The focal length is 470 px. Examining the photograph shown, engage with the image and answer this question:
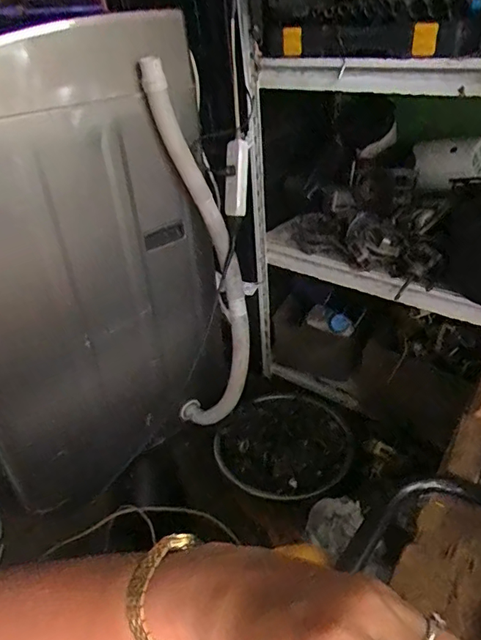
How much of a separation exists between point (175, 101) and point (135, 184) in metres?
0.163

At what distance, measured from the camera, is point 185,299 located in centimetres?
97.4

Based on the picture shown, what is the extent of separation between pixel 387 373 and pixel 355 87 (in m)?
0.590

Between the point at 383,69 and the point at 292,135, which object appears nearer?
the point at 383,69

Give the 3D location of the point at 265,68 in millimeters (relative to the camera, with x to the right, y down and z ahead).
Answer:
(46, -454, 854)

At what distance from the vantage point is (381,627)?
18.5cm

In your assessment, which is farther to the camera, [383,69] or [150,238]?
[150,238]

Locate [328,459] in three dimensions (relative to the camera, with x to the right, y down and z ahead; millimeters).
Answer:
(194, 306, 1041)

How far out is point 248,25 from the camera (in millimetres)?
864

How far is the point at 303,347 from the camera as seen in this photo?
125.0 cm

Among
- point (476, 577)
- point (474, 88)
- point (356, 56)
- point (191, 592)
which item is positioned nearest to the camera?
point (191, 592)

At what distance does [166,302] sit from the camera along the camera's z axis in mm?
965

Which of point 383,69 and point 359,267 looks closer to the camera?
point 383,69

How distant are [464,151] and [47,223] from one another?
0.849m

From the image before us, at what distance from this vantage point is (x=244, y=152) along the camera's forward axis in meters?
0.882

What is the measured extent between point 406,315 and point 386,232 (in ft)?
0.806

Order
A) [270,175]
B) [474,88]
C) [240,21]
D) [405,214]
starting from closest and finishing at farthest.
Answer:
[474,88]
[240,21]
[405,214]
[270,175]

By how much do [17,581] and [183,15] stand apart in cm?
81.4

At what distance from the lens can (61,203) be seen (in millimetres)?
849

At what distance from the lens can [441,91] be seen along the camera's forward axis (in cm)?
72.4

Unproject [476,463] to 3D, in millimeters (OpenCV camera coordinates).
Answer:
(315, 192, 633)

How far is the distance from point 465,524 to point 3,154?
2.662 ft

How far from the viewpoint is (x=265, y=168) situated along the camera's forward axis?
1059 mm
